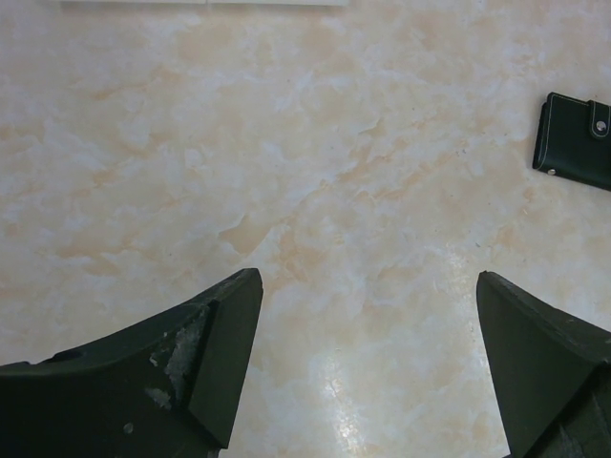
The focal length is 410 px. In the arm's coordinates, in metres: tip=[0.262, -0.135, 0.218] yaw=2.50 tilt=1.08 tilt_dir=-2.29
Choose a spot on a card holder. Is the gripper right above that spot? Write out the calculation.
Card holder: at (587, 134)
Spot straight below the gripper: (331, 301)
Gap right in the image ≈ 0.237 m
Gap up in the image ≈ 0.157 m
Image right, in the arm's axes = (cos(yaw), sin(yaw)) = (cos(2.50), sin(2.50)) = (-0.801, 0.598)
Image up, in the arm's axes = (-sin(yaw), cos(yaw)) = (-0.598, -0.801)
Move = gap right × image right + gap up × image up = 0.237 × (-0.801, 0.598) + 0.157 × (-0.598, -0.801) = (-0.284, 0.016) m
New position = tip + move = (0.262, -0.135) + (-0.284, 0.016) = (-0.022, -0.119) m
Distance to move = √((-0.284)² + 0.016²) = 0.284 m
Lined up (within 0.02 m)? 0.284 ≥ 0.02, so no
